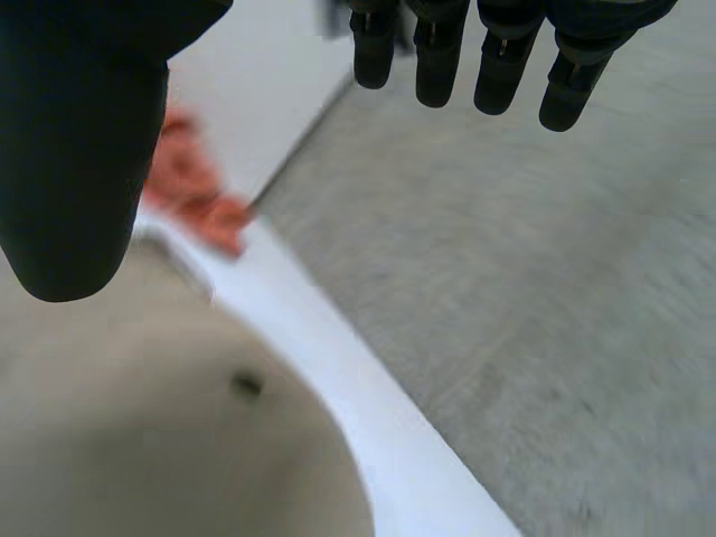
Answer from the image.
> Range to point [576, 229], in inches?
Approximately 23.3 inches
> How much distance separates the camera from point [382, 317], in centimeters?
Approximately 72.2 centimeters
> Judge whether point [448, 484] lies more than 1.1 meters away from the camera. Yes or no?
No
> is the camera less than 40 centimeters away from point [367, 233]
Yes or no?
No
